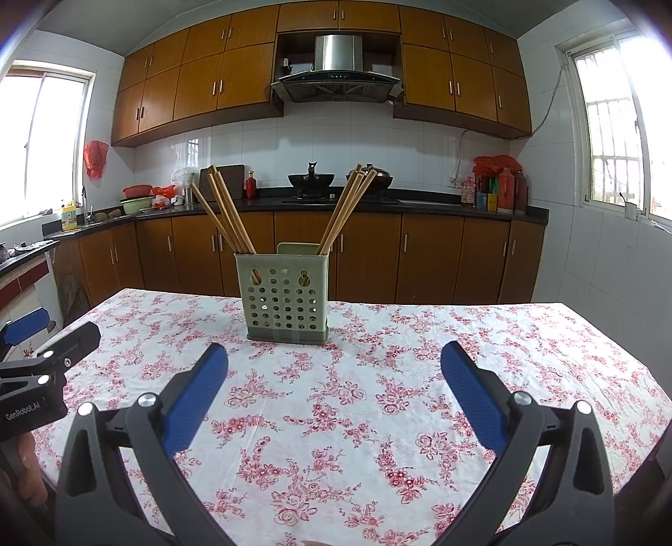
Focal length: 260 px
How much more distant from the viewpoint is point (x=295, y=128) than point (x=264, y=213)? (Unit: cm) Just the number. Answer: 33.5
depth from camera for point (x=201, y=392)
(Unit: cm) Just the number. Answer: 8.3
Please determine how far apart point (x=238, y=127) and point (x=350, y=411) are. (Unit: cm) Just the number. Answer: 218.8
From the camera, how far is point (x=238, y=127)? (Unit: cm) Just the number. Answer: 176.8
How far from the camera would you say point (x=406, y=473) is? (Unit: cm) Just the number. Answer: 17.4
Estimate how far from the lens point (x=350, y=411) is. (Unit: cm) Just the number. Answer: 25.5
